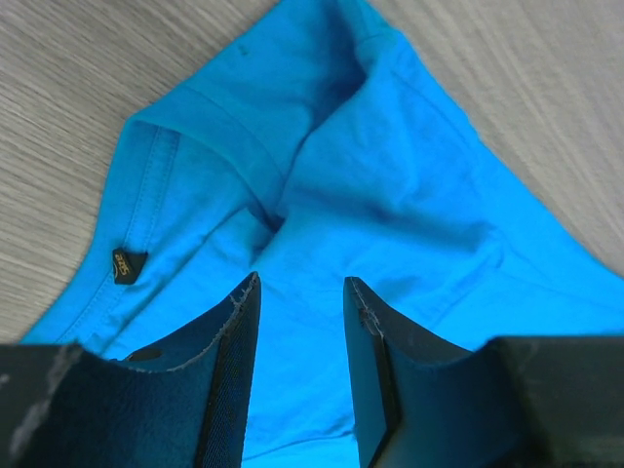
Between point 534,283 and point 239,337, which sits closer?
point 239,337

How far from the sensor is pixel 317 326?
23.7cm

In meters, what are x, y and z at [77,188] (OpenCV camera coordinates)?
(-0.100, -0.020, 0.161)

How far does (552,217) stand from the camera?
0.904ft

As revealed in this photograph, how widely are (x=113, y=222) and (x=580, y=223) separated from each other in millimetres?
330

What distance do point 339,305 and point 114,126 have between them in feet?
0.49

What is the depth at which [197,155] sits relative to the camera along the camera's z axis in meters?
0.17

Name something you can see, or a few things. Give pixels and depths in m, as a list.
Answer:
- collar (229, 131): 0.162 m

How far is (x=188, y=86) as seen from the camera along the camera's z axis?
150 millimetres

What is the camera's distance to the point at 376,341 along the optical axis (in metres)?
0.08

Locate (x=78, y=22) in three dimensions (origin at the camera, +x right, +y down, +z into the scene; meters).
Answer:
(-0.086, -0.078, 0.139)

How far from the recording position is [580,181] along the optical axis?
28.2 centimetres

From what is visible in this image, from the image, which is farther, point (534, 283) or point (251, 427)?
point (534, 283)

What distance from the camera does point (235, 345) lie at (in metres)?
0.09

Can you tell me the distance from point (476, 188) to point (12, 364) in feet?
0.79

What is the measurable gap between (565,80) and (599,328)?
0.27 metres

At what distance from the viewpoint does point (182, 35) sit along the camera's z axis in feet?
0.50

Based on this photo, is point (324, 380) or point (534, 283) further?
point (534, 283)
